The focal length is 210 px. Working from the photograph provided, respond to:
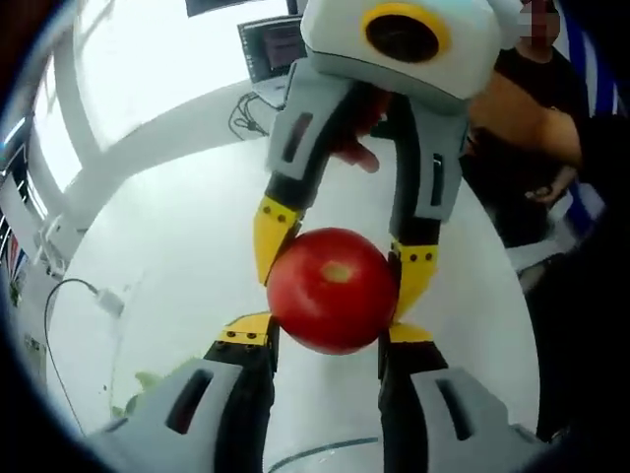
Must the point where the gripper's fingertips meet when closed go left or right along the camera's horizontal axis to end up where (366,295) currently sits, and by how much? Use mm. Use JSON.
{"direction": "right", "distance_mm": 23}

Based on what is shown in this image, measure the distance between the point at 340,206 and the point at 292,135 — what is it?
8.20 inches

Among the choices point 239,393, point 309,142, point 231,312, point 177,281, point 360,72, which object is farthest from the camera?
point 177,281

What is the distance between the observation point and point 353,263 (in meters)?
0.100

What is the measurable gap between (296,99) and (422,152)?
0.222 feet

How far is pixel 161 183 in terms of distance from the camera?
46.2 cm

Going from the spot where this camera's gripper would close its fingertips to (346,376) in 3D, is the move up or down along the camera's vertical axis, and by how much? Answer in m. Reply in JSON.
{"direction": "down", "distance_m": 0.083}

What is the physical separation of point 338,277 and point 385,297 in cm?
2.6

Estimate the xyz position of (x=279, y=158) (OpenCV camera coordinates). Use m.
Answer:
(-0.022, -0.036, 0.101)

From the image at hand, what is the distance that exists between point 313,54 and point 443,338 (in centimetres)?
24.0

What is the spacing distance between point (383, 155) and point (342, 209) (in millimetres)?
181

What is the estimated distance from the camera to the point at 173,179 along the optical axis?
45.9cm

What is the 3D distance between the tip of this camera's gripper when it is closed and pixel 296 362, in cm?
8.9

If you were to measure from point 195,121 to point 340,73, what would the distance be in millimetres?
1199

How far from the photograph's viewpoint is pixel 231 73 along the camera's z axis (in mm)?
716

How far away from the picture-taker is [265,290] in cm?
22.3

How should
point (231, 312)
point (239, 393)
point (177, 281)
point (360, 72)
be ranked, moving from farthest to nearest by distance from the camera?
point (177, 281), point (231, 312), point (360, 72), point (239, 393)

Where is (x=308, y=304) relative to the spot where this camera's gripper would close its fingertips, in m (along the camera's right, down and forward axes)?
(-0.003, -0.018, -0.038)

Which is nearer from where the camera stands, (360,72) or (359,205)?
(360,72)

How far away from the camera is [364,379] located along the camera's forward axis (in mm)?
148

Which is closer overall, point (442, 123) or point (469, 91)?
point (469, 91)

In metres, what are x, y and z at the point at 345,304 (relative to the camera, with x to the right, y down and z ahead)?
(0.010, 0.033, 0.085)

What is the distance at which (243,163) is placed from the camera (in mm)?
441

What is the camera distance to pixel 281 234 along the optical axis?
0.109 m

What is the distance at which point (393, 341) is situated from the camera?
81 mm

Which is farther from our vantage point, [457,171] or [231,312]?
[231,312]

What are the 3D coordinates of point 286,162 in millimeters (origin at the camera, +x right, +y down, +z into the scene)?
(-18, -34, 102)
